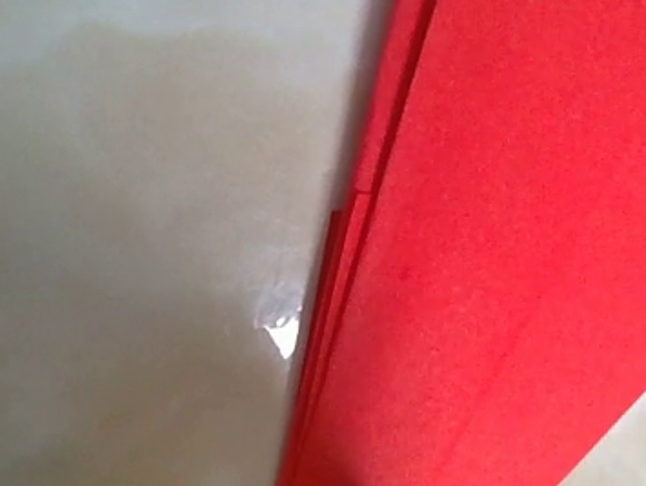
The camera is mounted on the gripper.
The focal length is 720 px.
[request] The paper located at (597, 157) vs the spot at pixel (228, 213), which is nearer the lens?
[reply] the spot at pixel (228, 213)
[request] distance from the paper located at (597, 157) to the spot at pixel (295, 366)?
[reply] 5.1 centimetres
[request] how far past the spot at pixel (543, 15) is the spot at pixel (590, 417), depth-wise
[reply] 2.7 centimetres
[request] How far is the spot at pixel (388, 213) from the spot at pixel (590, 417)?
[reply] 5.7 centimetres
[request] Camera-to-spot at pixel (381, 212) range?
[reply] 8.1 centimetres
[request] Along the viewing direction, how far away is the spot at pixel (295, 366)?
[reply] 8.1 centimetres
